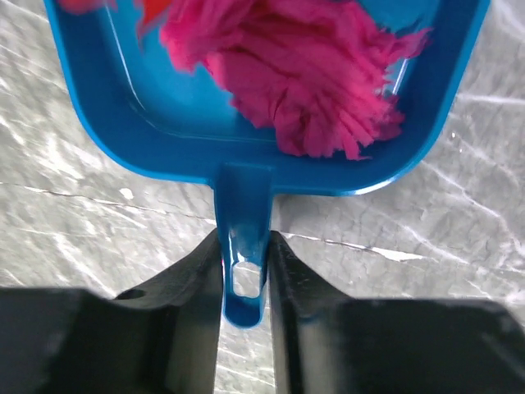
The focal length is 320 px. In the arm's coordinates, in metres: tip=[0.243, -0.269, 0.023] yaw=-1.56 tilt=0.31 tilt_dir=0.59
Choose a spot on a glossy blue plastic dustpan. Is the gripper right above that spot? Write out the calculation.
Glossy blue plastic dustpan: pixel (165, 123)
Where the gripper would land: (248, 237)
Offset right in the image ≈ -0.035 m
Offset up in the image ≈ 0.049 m
Image right, in the arm's axes = (cos(yaw), sin(yaw)) = (cos(-1.56), sin(-1.56)) = (0.011, -1.000)
Image up, in the arm's axes = (-sin(yaw), cos(yaw)) = (1.000, 0.011)
Move = offset right * image right + offset up * image up = -0.035 * (0.011, -1.000) + 0.049 * (1.000, 0.011) = (0.049, 0.036) m
New position = tip + move = (0.243, -0.269) + (0.049, 0.036) = (0.292, -0.233) m
Distance to move = sqrt(0.049^2 + 0.036^2) = 0.061 m
Lined up (within 0.02 m)? 0.061 >= 0.02, so no
